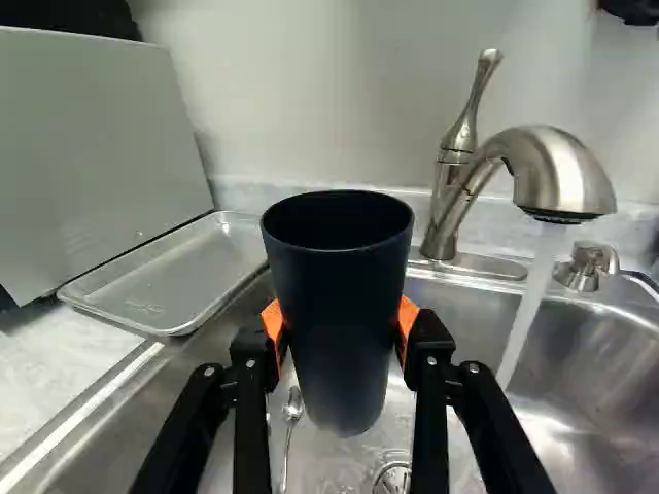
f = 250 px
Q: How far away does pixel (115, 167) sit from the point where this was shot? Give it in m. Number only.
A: 0.366
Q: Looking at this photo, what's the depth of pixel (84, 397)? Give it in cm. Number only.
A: 22.3
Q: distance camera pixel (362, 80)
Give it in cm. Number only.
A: 40.6
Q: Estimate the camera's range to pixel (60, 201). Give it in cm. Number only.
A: 31.0
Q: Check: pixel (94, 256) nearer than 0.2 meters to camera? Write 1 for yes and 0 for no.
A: 0
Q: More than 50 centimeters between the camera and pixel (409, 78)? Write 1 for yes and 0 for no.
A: 0
